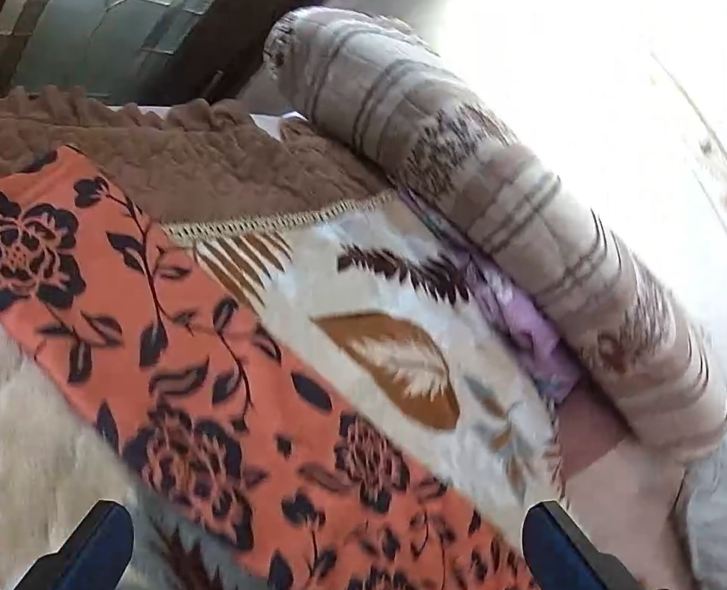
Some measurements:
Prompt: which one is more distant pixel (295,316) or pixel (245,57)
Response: Pixel (245,57).

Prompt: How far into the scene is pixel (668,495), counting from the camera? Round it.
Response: Approximately 58cm.

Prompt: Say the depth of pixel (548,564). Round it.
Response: Approximately 9cm.

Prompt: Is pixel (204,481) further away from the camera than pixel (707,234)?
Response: No.

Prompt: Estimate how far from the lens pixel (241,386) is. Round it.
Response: Approximately 25cm.

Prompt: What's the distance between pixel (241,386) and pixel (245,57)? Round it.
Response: Approximately 85cm.

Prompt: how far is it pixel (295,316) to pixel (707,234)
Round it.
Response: Approximately 84cm.

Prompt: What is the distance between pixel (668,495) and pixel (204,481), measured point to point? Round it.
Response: Approximately 74cm.

